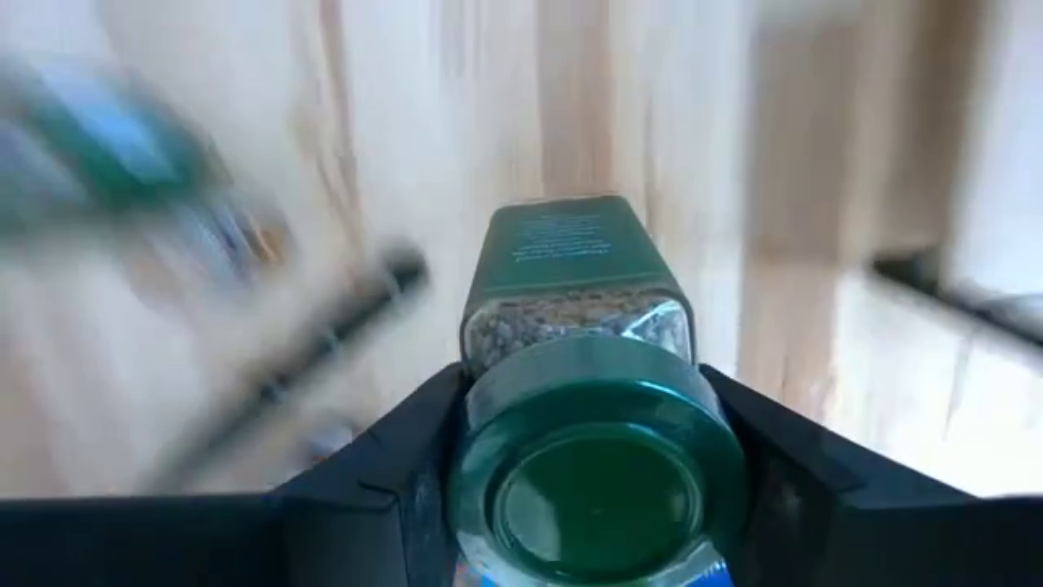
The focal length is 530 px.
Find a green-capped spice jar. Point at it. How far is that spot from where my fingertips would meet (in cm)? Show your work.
Where the fingertips would meet: at (582, 385), depth ~ 10.9 cm
Green-capped spice jar: at (582, 353), depth ~ 7.5 cm
Forward = object depth - fingertip depth = 7.5 - 10.9 = -3.4 cm
Right of the fingertips ~ -0.3 cm
Down from the fingertips ~ -1.0 cm
Distance = sqrt(forward**2 + right**2 + down**2) = sqrt((-3.4)**2 + (-0.3)**2 + (-1.0)**2) = 3.6 cm
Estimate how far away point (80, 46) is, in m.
0.222
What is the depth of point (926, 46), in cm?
20.9
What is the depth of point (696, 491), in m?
0.072
